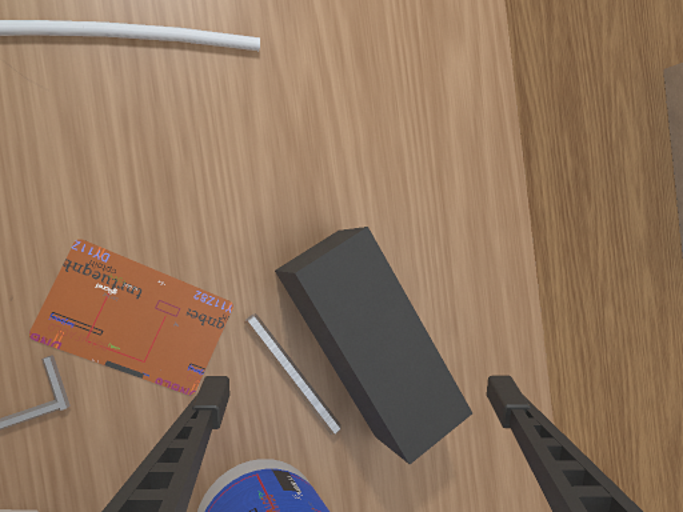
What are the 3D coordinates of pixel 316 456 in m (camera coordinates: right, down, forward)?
(-0.014, 0.115, 0.318)

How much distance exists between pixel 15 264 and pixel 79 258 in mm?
28

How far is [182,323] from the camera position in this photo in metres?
0.293

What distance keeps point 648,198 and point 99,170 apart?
165.0cm

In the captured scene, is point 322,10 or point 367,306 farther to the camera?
point 322,10

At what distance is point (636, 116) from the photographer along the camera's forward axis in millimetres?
1570

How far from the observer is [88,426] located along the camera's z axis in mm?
279

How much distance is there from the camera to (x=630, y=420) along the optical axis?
1.565 m

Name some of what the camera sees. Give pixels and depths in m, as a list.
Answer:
- block (375, 342): 0.280 m
- card (131, 318): 0.285 m

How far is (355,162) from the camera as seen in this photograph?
0.326m

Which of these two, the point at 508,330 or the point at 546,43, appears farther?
the point at 546,43

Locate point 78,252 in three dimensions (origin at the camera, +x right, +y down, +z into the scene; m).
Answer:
(-0.132, -0.002, 0.277)

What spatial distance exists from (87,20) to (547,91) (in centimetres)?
140.5

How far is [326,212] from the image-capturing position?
32.0 cm

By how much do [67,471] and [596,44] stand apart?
1653 mm

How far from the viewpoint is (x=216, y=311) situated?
0.981ft

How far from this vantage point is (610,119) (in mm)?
1539

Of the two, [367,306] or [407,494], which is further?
[407,494]
